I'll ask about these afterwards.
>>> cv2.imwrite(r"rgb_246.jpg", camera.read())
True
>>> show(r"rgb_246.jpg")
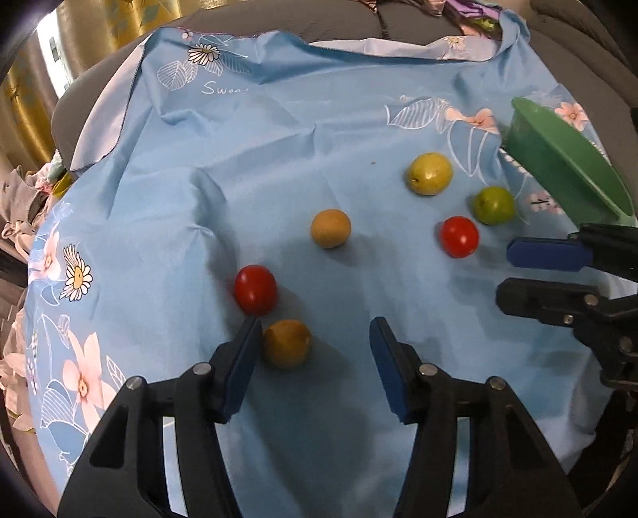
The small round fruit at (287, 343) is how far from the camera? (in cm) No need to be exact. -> 11
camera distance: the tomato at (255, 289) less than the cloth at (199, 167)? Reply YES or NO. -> YES
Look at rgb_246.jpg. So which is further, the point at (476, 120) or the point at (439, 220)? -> point at (476, 120)
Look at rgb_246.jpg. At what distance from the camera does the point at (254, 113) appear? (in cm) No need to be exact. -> 21
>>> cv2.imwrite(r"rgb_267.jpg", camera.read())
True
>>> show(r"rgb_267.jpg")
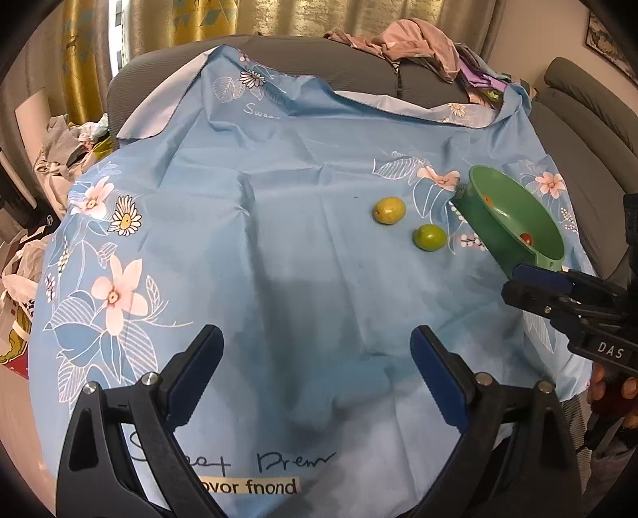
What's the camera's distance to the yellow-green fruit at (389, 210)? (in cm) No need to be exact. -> 29
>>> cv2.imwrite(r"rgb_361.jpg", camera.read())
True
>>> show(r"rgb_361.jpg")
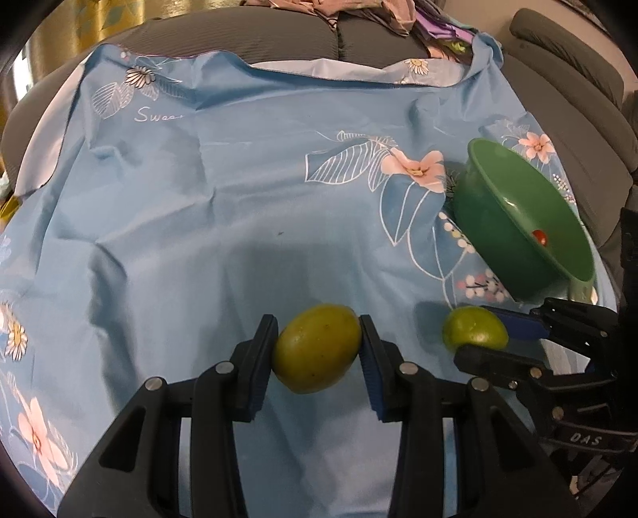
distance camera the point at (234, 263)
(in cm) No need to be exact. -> 18
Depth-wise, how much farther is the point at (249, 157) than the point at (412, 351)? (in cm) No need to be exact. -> 7
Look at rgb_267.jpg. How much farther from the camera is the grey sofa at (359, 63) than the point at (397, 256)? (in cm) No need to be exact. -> 20
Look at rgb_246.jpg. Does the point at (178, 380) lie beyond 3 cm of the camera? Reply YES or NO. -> YES
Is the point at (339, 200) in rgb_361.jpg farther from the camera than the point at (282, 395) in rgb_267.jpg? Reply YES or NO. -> YES
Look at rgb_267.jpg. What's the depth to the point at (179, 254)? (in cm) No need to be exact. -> 23
